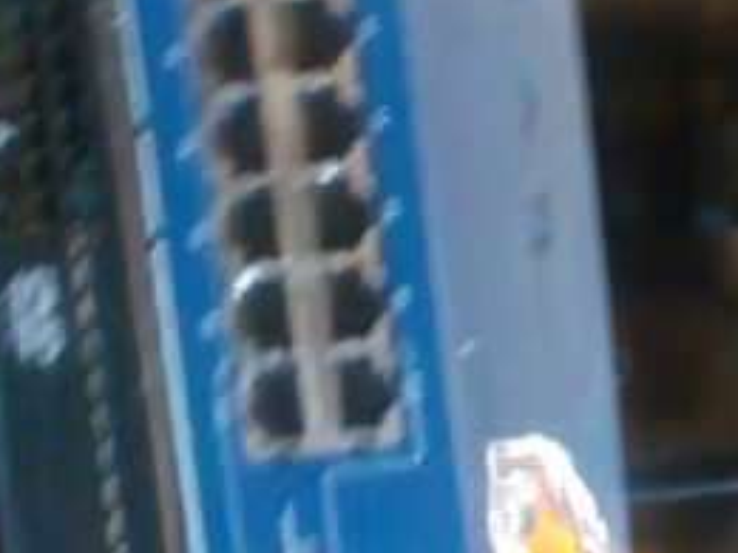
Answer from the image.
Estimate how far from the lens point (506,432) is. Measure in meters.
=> I'd estimate 0.311 m.
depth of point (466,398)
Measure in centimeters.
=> I'd say 28.1 cm.
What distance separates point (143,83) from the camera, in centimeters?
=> Its depth is about 27.8 cm.
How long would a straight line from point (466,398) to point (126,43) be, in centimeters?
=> I'd say 7.7 cm.
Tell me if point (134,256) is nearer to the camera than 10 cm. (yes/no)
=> no
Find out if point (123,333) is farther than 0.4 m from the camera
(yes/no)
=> no
